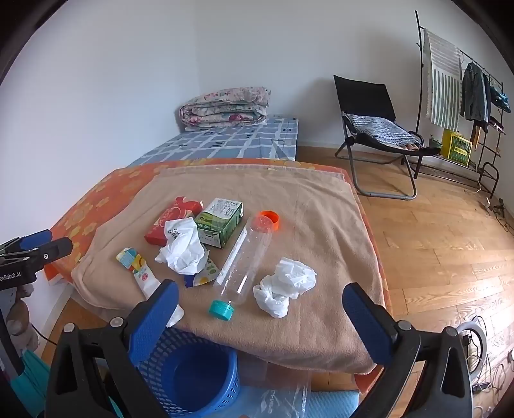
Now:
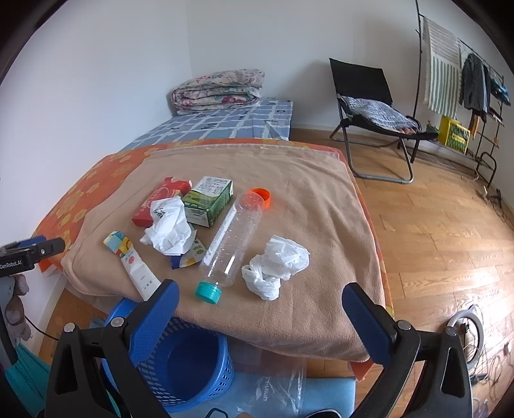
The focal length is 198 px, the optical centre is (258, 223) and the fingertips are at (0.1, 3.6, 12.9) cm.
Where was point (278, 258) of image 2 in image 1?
[287, 278]
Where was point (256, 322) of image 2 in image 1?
[265, 338]
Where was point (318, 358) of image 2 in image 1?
[323, 372]
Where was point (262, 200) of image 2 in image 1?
[271, 222]
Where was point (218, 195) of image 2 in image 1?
[230, 218]
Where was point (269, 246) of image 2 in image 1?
[278, 268]
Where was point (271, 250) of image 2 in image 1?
[281, 272]
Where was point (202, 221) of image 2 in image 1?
[214, 242]
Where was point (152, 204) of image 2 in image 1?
[166, 224]
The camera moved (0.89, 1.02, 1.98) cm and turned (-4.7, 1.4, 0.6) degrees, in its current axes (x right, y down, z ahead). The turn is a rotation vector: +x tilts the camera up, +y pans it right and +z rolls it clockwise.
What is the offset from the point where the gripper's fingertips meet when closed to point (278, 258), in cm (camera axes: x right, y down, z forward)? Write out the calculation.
Same point in image 1: (287, 278)
Lens distortion: small
Corrected for the turn = (287, 278) rotated by (4.7, -1.4, -0.6) degrees = (282, 260)
Parallax in x = 282 − 278 = 4 px, too small to triangulate
Depth by eye ≈ 25.4 cm
Right of the camera = (x − centre x) × depth / focal length = (278 − 258) × 25.4 / 198 = 2.6 cm
Down from the camera = (y − centre y) × depth / focal length = (258 − 223) × 25.4 / 198 = 4.5 cm
Offset = (right, down, depth) − fingertips = (2.6, 4.5, 25.4) − (0.1, 3.6, 12.9) = (2.5, 0.9, 12.5) cm
Between the fingers? no
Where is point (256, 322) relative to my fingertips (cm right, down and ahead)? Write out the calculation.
Same point in image 1: (265, 338)
Lens distortion: too large to triangulate
Depth by eye ≈ 23.8 cm
Right of the camera ≈ -0.4 cm
Down from the camera ≈ 13.2 cm
Offset = (right, down, depth) − fingertips = (-0.4, 13.2, 23.8) − (0.1, 3.6, 12.9) = (-0.5, 9.6, 10.9) cm
Between the fingers? no
